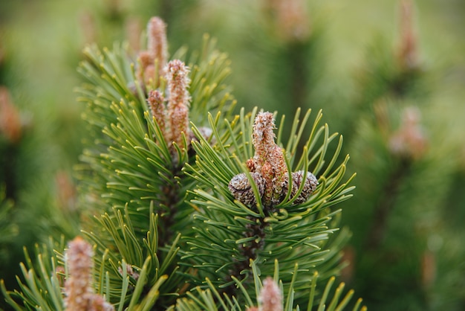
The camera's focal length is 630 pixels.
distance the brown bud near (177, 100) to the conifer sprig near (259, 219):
7.0 cm
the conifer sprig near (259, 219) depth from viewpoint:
30.0 cm
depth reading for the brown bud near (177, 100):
31.1 cm
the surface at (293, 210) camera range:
29.8 cm
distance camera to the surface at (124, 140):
32.5 cm
